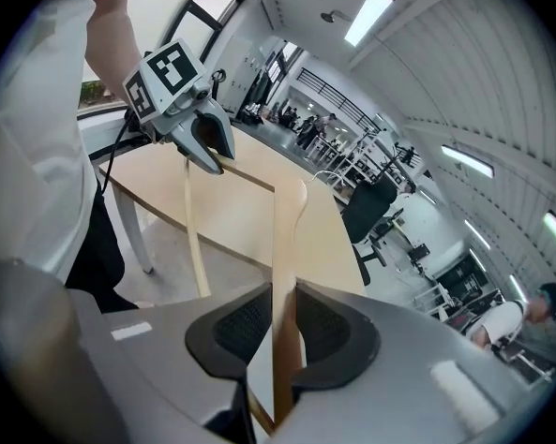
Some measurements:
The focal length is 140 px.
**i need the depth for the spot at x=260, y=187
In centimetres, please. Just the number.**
59

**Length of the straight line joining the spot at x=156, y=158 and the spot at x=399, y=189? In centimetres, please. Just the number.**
471

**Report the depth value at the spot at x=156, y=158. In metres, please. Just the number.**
0.37

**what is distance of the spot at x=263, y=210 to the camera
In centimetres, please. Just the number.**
50

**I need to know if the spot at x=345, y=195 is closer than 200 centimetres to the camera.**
No

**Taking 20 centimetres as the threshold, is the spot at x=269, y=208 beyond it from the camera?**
Yes

